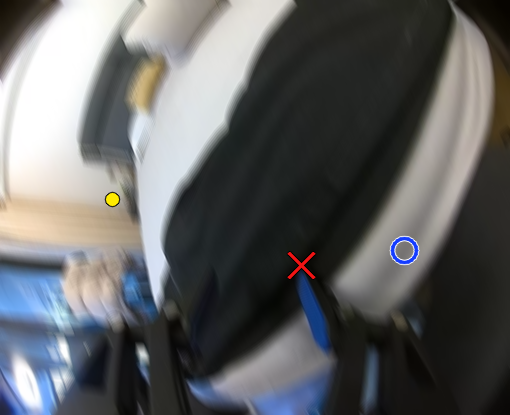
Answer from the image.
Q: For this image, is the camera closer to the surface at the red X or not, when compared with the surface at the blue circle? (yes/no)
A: no
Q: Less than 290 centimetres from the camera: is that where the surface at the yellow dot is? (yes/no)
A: yes
